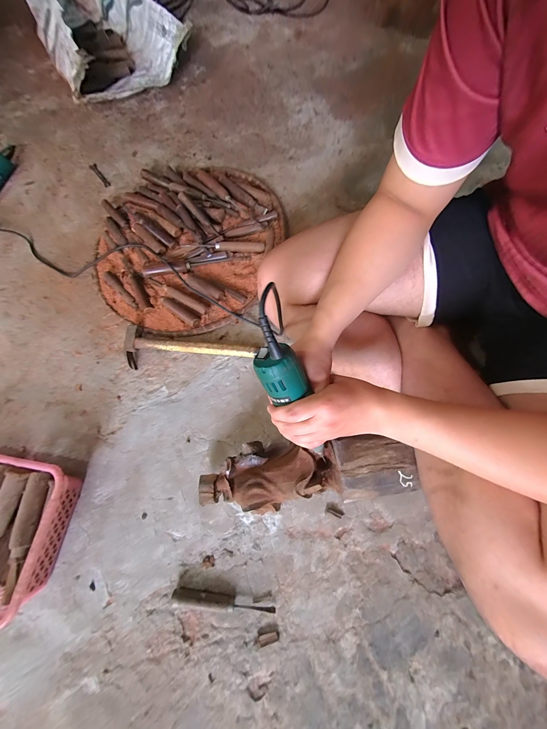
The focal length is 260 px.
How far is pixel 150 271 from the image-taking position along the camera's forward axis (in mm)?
631

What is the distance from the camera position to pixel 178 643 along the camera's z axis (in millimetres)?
430

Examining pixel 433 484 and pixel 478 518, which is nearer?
pixel 478 518

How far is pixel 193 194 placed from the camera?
0.687 metres

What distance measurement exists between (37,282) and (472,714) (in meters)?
1.188

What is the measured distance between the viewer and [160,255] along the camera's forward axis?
2.152 feet

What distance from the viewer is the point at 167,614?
441 millimetres

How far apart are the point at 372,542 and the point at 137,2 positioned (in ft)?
5.137

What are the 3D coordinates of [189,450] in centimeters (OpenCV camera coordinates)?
(-16.7, 17.3, 52.2)

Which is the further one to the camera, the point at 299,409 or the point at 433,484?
the point at 433,484

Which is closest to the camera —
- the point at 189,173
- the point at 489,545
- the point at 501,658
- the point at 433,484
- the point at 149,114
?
the point at 489,545

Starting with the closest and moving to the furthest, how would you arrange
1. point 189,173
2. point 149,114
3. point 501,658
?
1. point 501,658
2. point 189,173
3. point 149,114

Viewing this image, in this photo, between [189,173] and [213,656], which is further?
[189,173]

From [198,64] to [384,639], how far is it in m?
1.524

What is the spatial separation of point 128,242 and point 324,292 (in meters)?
0.581

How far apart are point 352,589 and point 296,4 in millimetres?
1660

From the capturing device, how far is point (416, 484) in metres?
0.375

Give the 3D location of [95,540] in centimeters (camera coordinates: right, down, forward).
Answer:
(-32.6, 32.3, 47.9)

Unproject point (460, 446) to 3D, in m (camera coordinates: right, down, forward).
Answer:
(0.187, 0.081, 0.261)

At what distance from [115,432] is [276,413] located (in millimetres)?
418

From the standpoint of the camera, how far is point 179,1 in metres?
0.932

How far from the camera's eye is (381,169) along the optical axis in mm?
700

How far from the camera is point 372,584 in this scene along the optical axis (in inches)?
17.16
